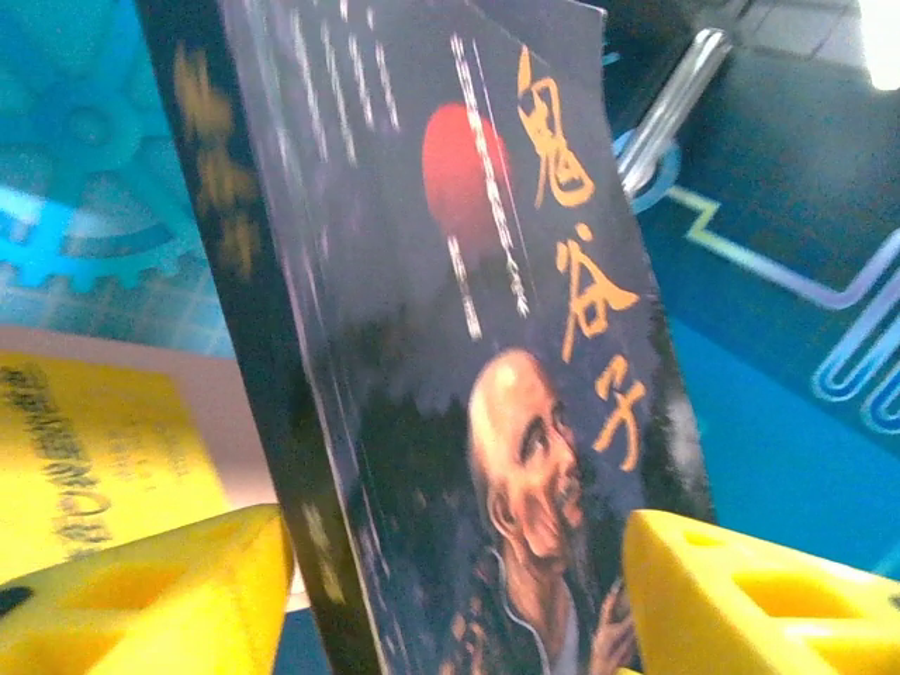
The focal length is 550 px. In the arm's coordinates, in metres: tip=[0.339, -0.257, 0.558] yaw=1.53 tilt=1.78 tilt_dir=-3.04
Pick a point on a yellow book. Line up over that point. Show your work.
Yellow book: pixel (86, 463)
Spot straight below the gripper: (440, 561)
Gap right in the image ≈ -0.109 m
Gap up in the image ≈ 0.126 m
Image right, in the arm's axes = (cos(yaw), sin(yaw)) = (cos(1.53), sin(1.53)) = (0.041, 0.999)
Image up, in the arm's axes = (-sin(yaw), cos(yaw)) = (-0.999, 0.041)
Move = gap right * image right + gap up * image up = -0.109 * (0.041, 0.999) + 0.126 * (-0.999, 0.041) = (-0.130, -0.104) m
Target = tip + move = (0.339, -0.257) + (-0.130, -0.104) = (0.209, -0.361) m
Length of the move = sqrt((-0.130)^2 + (-0.104)^2) = 0.166 m
Lined up before the move (within 0.02 m)? 0.166 >= 0.02, so no
